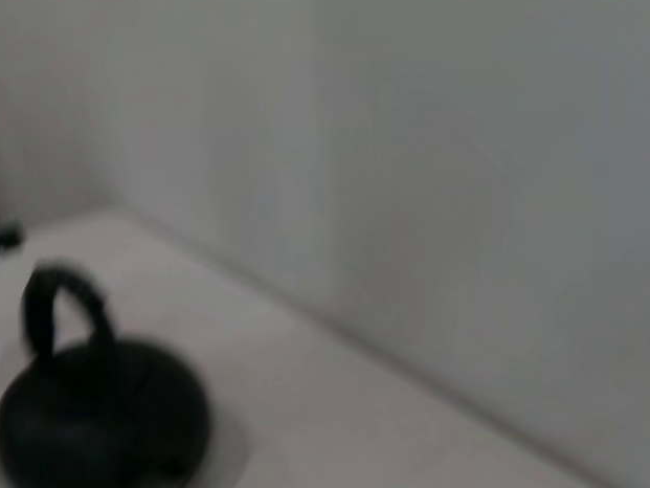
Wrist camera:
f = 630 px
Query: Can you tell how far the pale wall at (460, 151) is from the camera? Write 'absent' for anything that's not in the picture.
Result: 39.5 cm.
